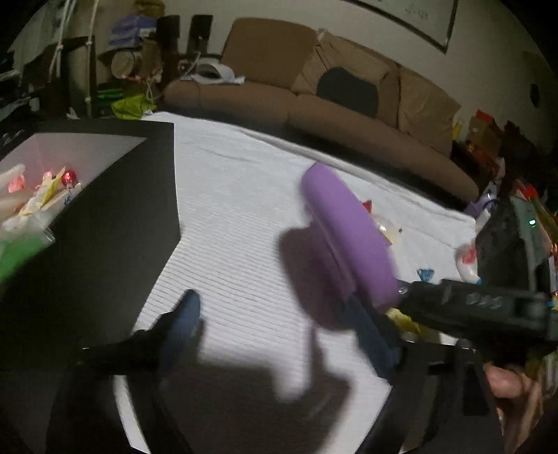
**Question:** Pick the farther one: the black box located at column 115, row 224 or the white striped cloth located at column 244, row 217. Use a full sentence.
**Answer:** Between the black box located at column 115, row 224 and the white striped cloth located at column 244, row 217, the object deeper in the scene is the white striped cloth.

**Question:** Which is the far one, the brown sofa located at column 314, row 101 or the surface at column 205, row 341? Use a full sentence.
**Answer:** Depth comparison of the brown sofa located at column 314, row 101 and the surface at column 205, row 341: the farther is the brown sofa located at column 314, row 101.

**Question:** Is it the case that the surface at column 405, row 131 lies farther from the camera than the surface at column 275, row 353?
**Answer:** Yep

